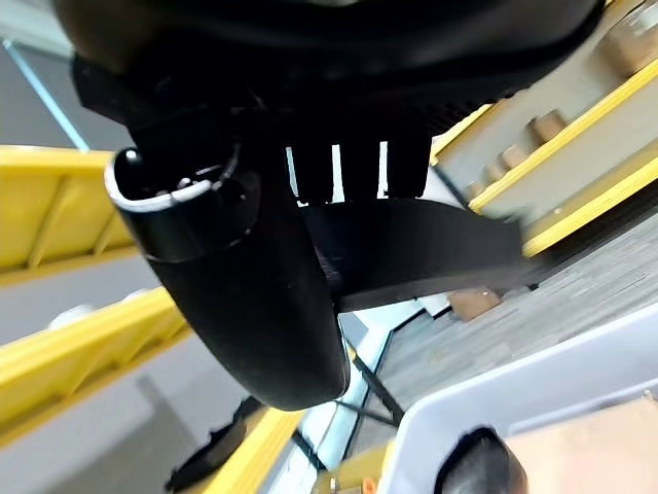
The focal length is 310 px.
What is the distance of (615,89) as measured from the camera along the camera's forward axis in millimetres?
1342

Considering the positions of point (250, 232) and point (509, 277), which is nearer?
point (250, 232)

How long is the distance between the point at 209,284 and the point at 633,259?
5.480 ft

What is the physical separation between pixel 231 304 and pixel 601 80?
1961 millimetres

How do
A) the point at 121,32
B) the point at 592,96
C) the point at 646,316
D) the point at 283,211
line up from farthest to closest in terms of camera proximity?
the point at 592,96 → the point at 646,316 → the point at 283,211 → the point at 121,32

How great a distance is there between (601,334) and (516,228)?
352 millimetres

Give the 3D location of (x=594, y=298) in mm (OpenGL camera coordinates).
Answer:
(1036, -171, -1181)

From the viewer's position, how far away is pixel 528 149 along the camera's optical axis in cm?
153.5

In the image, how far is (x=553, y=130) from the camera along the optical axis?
1.431 m

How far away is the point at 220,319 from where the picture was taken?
0.237 feet

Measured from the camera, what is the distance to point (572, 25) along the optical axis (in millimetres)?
50

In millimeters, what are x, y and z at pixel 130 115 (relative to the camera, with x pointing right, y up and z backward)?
(-34, 24, -54)

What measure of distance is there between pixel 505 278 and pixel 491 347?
1511 millimetres

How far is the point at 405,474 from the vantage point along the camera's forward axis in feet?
1.371

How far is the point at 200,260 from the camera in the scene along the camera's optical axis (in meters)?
0.060

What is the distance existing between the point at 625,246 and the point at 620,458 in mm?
1408

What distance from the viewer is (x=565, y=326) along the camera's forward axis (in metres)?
1.169

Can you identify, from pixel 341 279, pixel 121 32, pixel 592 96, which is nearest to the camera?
pixel 121 32

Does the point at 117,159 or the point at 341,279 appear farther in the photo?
the point at 341,279

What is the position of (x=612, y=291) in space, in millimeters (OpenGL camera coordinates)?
(1065, -138, -1137)

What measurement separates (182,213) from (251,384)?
0.181ft

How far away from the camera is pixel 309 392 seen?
0.300 ft

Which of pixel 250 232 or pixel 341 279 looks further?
pixel 341 279
